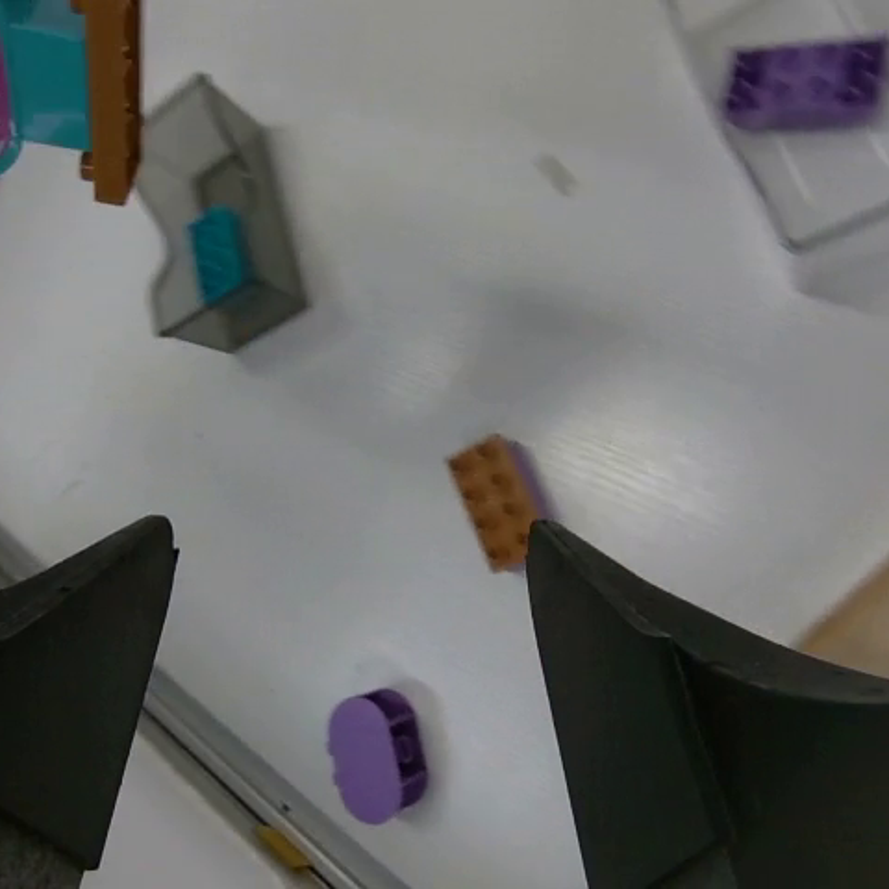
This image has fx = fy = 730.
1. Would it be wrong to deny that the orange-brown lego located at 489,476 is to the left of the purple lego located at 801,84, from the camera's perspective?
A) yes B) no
A)
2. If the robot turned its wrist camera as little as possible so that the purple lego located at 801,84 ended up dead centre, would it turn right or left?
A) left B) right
B)
